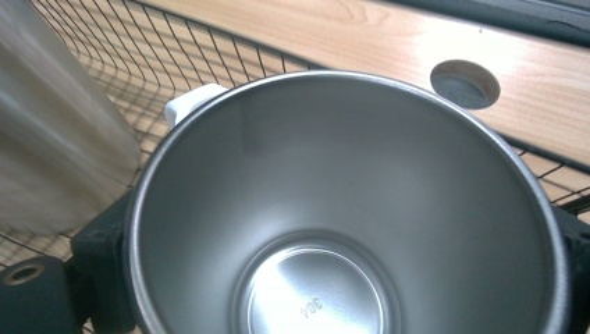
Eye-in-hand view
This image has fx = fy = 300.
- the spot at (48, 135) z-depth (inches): 5.2
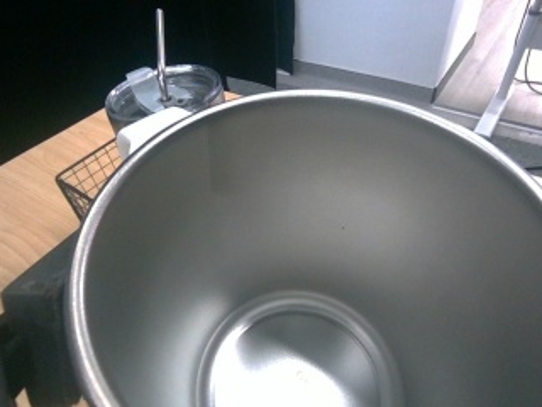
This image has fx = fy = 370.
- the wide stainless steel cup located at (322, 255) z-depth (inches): 4.2
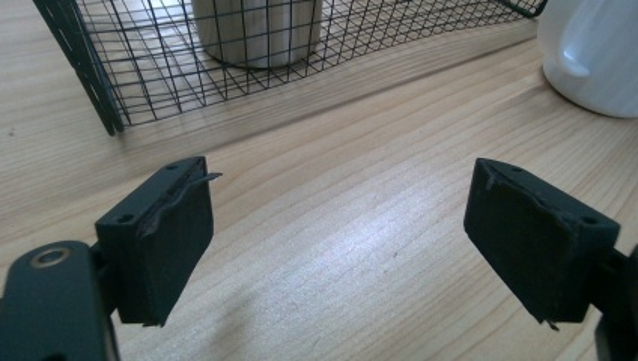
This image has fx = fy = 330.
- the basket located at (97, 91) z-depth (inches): 5.9
